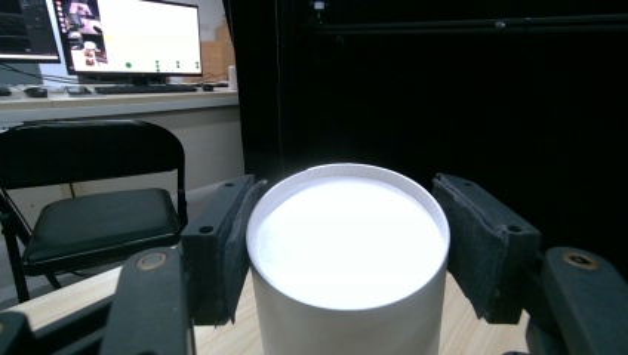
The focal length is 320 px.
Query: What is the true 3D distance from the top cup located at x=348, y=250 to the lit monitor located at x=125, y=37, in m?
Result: 1.819 metres
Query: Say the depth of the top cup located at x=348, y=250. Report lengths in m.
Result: 0.084 metres
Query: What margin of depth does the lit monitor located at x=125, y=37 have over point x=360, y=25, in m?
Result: 0.308 metres
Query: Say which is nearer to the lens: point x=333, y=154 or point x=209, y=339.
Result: Point x=209, y=339
